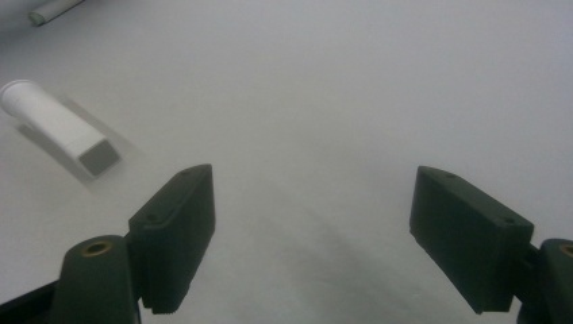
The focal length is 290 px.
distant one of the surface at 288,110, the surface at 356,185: surface at 288,110
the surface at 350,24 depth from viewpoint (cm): 24.9
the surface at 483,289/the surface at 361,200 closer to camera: surface at 483,289
